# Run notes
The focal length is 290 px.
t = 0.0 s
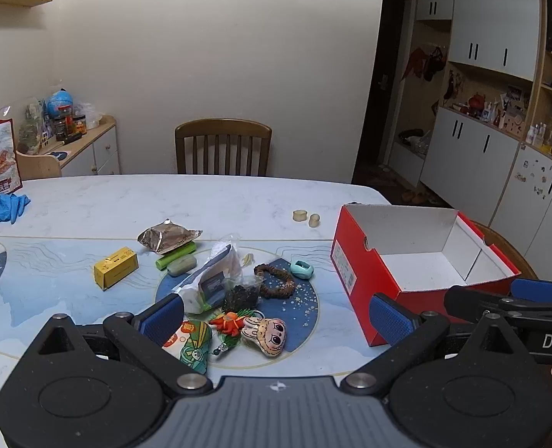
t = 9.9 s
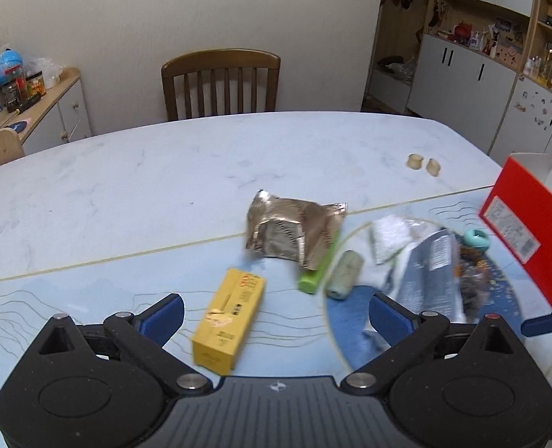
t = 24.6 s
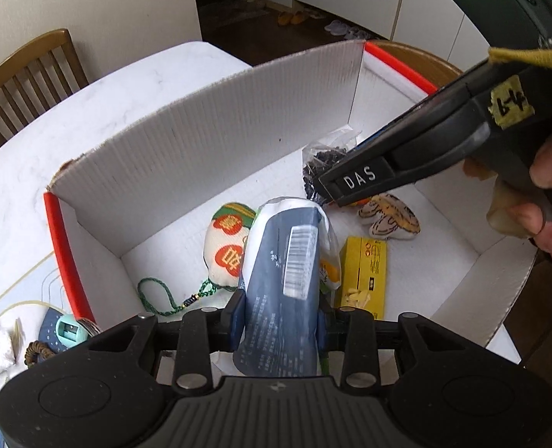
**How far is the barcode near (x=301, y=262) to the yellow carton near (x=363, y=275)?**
3.3 in

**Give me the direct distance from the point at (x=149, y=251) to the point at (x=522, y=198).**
10.3 in

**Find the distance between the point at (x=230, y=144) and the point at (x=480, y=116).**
7.4 in

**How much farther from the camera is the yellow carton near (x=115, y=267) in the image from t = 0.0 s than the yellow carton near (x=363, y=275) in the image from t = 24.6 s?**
8.2 in

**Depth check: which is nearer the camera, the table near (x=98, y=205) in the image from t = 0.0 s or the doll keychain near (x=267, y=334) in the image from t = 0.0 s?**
The doll keychain

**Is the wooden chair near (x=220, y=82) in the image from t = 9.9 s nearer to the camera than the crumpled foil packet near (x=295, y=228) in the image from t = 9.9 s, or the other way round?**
The crumpled foil packet

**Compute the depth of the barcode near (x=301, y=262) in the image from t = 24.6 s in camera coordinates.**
5.0 in

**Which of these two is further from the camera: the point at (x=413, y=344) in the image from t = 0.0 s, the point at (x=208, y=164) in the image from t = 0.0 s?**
The point at (x=208, y=164) in the image from t = 0.0 s

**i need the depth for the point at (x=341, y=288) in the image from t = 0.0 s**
18.1 in

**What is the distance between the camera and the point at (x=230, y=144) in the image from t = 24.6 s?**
8.8 in

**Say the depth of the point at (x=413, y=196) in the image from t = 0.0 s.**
103.6 in

